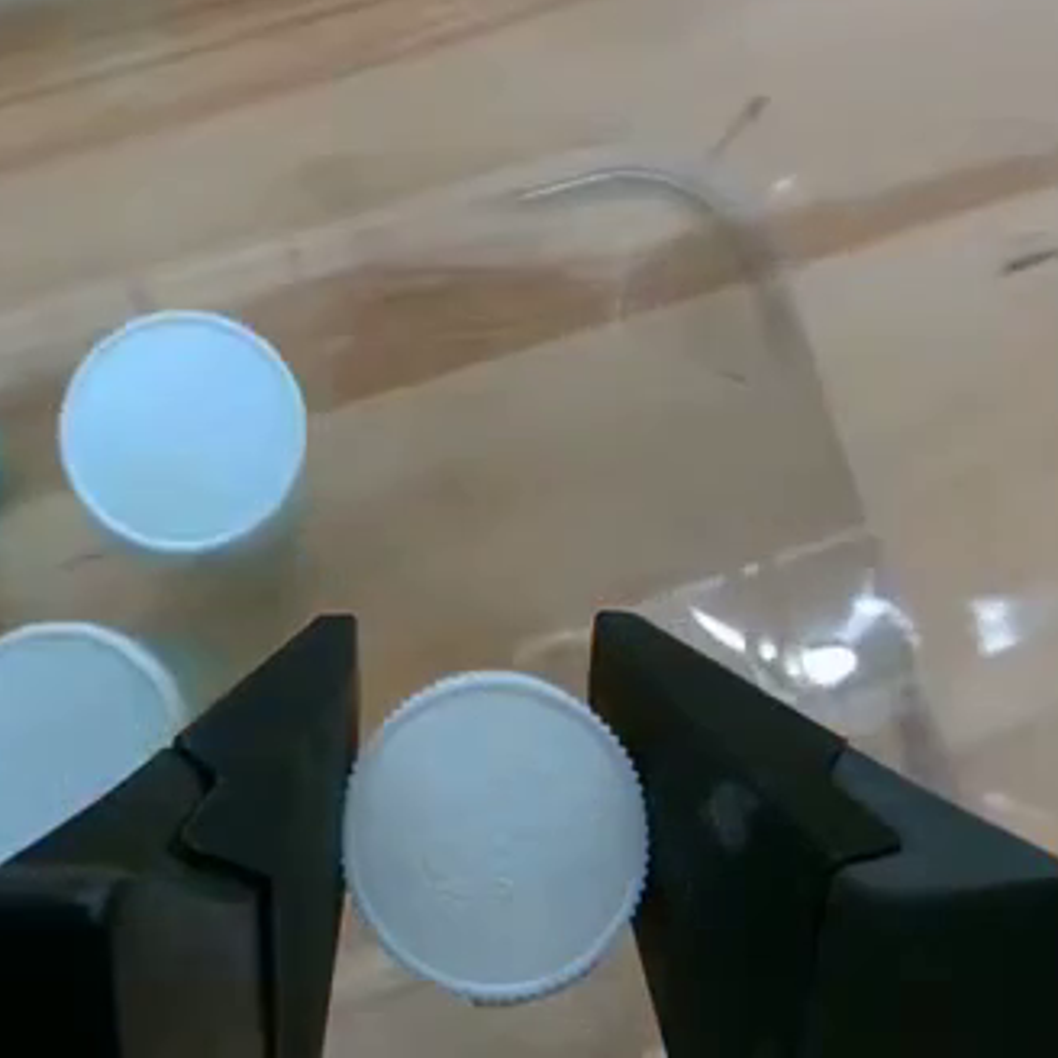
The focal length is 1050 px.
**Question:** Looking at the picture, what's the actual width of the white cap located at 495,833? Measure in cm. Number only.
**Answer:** 2.5

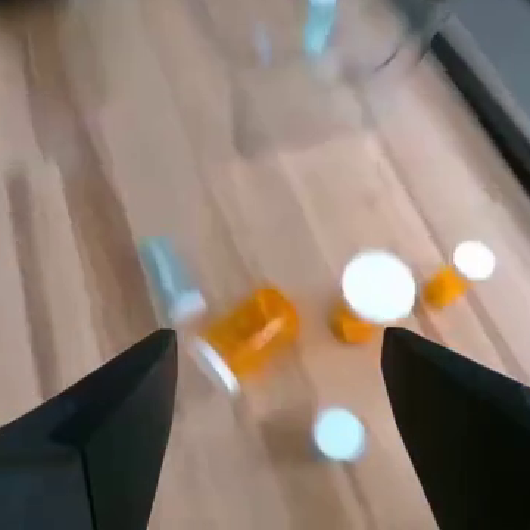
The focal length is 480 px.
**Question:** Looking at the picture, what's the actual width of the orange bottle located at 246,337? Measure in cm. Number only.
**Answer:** 3.9

